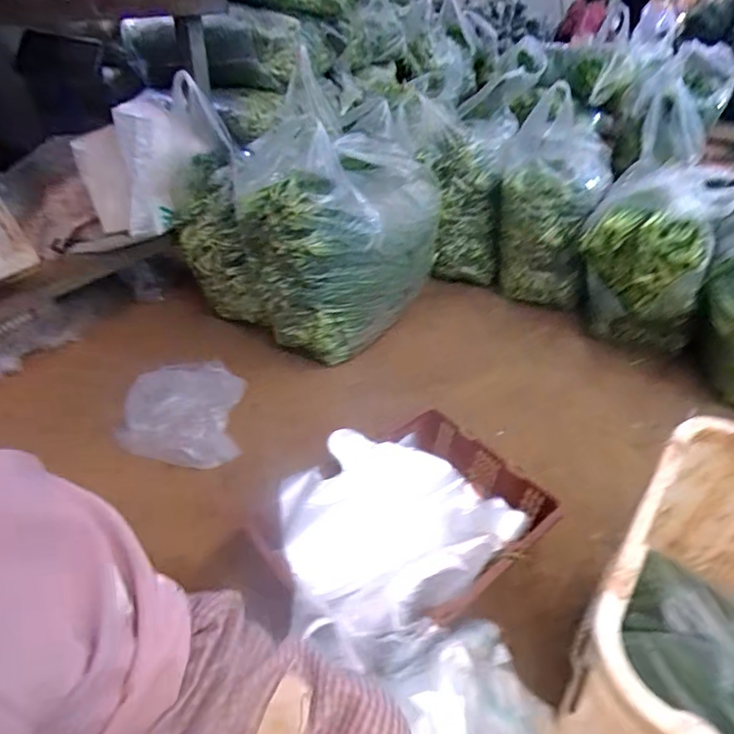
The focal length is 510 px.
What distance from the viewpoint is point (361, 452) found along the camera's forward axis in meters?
0.907

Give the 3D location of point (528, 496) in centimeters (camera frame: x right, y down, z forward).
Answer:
(29.0, 23.3, 92.3)

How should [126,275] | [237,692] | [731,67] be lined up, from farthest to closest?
1. [731,67]
2. [126,275]
3. [237,692]

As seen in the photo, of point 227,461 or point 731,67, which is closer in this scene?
point 227,461

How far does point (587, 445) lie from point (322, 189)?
0.850 m

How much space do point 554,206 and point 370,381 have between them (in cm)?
69.9

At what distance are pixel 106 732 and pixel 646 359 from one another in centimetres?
147.3

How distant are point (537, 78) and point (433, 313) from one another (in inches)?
55.69

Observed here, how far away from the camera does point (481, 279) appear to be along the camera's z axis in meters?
1.629

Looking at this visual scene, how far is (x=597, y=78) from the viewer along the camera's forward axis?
2.145 meters

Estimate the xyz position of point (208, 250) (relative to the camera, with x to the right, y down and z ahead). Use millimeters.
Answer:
(-426, -314, 1384)

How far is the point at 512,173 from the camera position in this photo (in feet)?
4.598

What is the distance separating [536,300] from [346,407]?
27.67 inches

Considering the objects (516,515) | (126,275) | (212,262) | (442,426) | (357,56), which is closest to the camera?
(516,515)

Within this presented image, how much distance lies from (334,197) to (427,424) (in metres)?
0.566

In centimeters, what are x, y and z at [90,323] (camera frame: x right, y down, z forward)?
(-78.6, -12.4, 145.8)

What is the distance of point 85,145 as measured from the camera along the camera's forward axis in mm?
1189

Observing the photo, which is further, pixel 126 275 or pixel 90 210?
pixel 126 275

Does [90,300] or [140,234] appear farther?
[90,300]

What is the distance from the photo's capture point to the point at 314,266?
116.2cm

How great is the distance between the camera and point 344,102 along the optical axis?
71.89 inches

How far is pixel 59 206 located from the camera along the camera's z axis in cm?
135.7

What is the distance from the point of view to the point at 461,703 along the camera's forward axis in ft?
1.965
